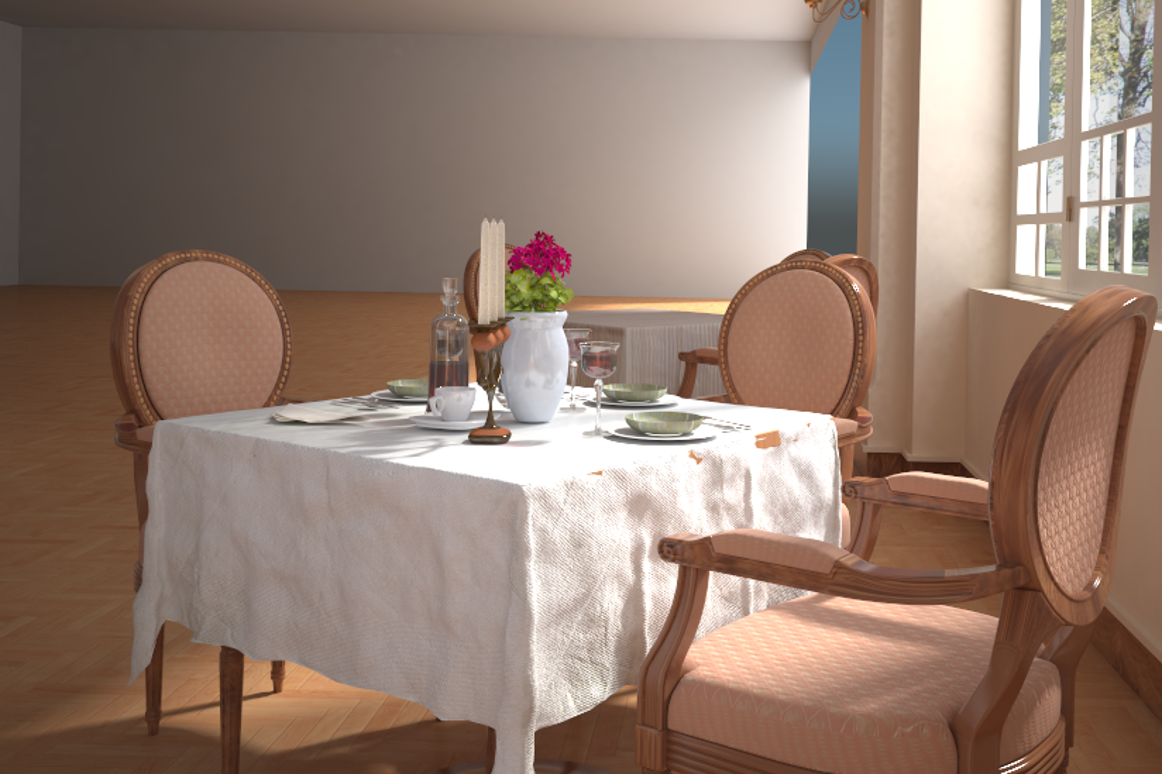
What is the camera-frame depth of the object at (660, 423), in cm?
188.0
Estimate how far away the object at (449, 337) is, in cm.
201.3
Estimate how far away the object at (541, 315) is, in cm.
198.5
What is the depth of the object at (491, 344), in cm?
179.9
